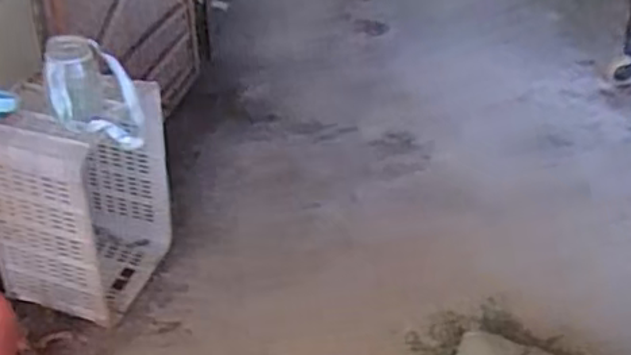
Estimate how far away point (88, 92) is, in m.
1.386
